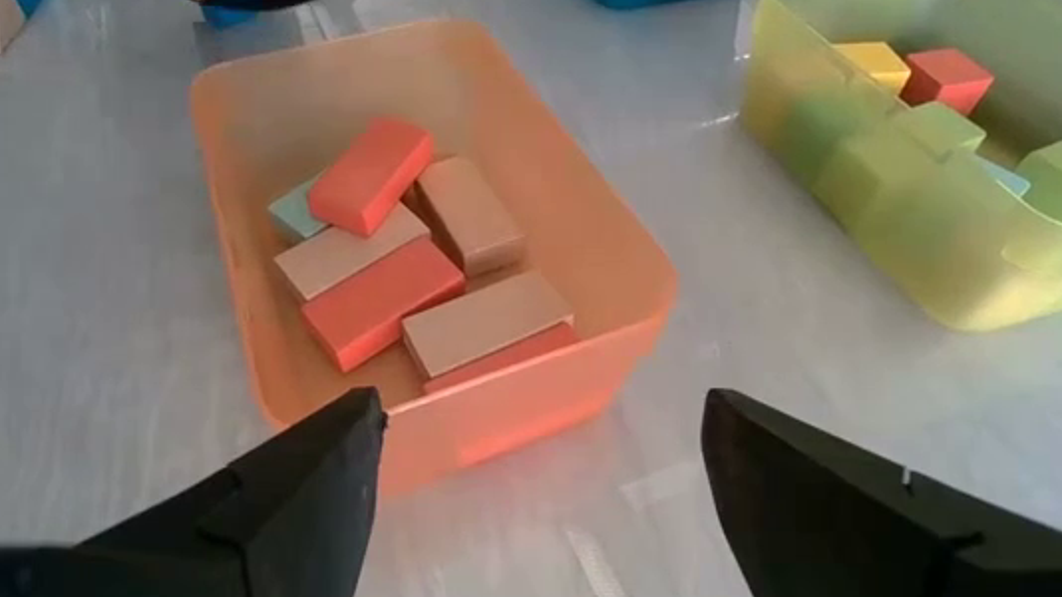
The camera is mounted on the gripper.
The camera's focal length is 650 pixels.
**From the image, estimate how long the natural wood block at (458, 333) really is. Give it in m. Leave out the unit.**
0.062

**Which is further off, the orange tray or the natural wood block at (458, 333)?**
orange tray

